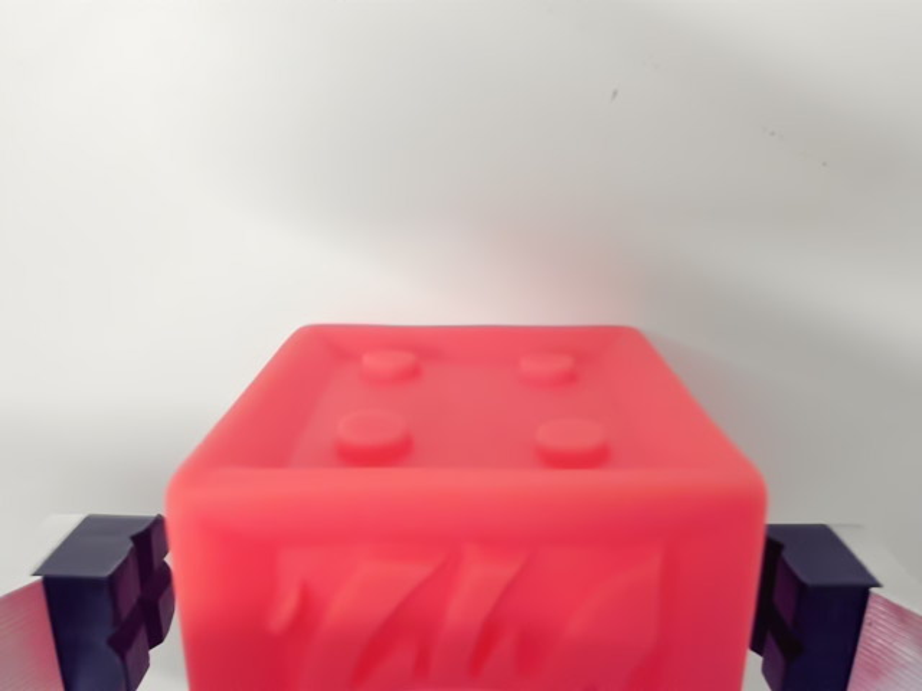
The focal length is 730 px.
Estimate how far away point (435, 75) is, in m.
0.103
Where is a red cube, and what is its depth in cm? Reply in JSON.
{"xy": [461, 432], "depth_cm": 8.0}
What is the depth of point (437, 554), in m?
0.068
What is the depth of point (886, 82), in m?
0.103
